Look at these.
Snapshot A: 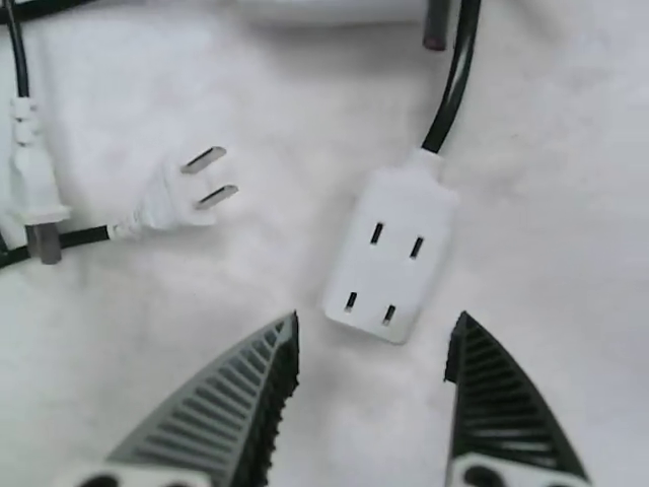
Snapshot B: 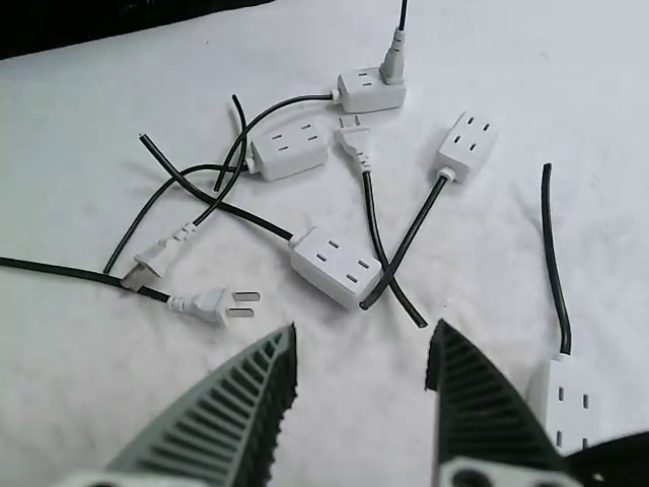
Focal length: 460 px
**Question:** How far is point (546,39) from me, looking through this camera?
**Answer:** 32.1 cm

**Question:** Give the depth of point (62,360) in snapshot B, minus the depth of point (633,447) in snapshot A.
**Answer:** 8.0 cm

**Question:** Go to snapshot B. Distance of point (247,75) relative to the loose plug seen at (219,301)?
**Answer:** 16.9 cm

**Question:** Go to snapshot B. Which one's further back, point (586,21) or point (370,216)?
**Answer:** point (586,21)

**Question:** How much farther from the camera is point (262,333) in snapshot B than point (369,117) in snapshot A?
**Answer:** 10.4 cm

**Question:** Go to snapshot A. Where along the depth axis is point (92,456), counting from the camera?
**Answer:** 18.9 cm

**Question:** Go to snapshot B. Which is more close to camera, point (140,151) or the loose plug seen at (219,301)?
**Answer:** the loose plug seen at (219,301)

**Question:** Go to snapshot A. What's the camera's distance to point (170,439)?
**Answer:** 8.7 cm

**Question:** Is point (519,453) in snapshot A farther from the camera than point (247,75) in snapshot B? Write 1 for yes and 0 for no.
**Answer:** 0

